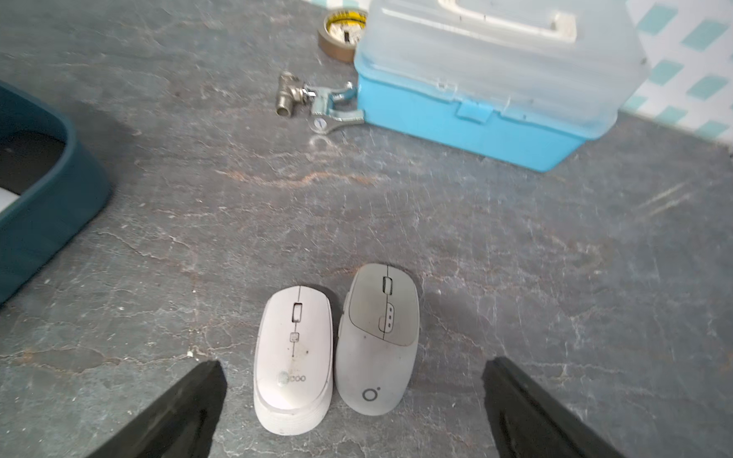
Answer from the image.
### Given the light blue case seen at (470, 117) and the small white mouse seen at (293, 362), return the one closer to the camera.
The small white mouse.

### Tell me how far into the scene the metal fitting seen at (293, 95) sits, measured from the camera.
Around 34.1cm.

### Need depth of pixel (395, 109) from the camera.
Around 33.2cm.

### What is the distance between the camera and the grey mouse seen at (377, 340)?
Around 20.9cm.

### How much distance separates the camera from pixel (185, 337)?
Around 22.7cm.

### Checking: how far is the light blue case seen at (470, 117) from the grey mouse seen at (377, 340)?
Around 24.0cm.

